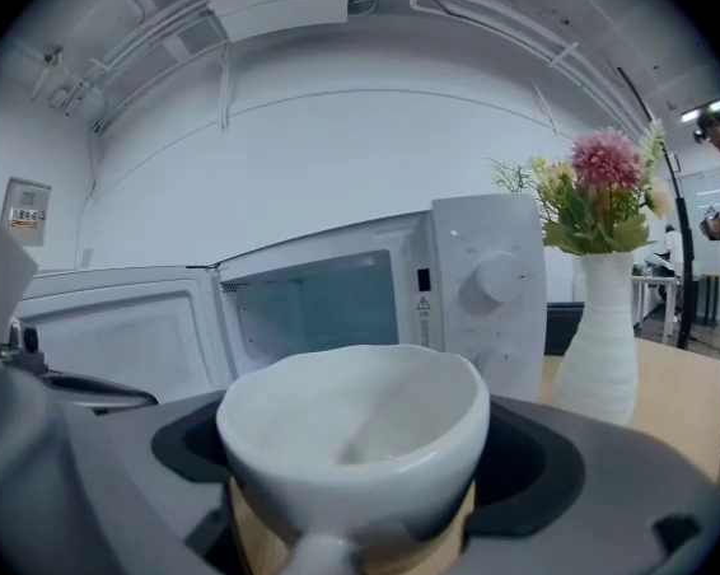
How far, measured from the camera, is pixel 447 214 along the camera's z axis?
0.151 m

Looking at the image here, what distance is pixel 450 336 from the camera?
0.158 metres

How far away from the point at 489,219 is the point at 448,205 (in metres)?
0.036

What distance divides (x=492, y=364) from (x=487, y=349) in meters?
0.014

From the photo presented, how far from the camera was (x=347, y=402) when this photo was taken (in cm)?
10.3

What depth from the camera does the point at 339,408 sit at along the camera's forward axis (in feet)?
0.333

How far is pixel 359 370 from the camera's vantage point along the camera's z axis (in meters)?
0.108

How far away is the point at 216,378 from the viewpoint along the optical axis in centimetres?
25.2

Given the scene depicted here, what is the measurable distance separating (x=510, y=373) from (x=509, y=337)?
1.30 inches

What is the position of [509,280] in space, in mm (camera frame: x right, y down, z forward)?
(113, -7, 126)

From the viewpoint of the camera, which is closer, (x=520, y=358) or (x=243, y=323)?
(x=520, y=358)

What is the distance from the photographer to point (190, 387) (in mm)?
210

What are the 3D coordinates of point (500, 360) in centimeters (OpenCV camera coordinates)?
(12.1, 6.0, 13.7)

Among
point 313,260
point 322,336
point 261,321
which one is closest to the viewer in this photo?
point 313,260

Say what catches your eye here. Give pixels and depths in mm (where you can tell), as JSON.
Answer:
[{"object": "white cup", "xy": [355, 449]}, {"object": "white microwave", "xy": [374, 302], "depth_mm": 476}]

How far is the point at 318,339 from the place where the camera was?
49.7cm

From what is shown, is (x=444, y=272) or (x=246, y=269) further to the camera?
(x=246, y=269)

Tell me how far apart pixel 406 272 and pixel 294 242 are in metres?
0.139
